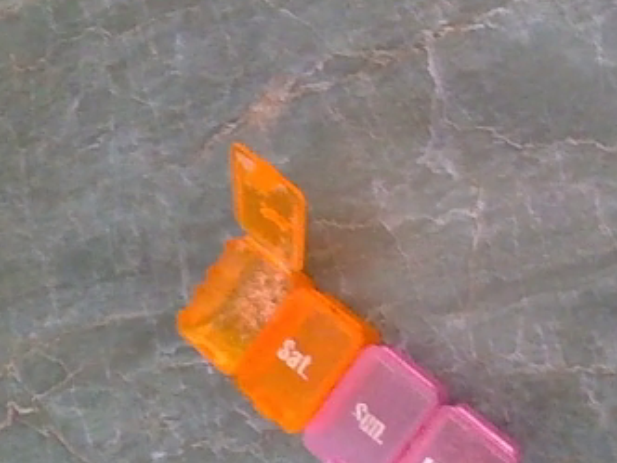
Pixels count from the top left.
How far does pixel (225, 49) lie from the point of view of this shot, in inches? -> 10.8 inches.
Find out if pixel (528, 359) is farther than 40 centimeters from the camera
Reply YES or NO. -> NO.
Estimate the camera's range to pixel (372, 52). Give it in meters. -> 0.252 meters.
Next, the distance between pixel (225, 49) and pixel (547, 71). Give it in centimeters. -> 11.6 centimeters.
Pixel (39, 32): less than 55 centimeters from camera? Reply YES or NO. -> YES.
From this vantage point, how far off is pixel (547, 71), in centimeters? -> 22.8 centimeters.
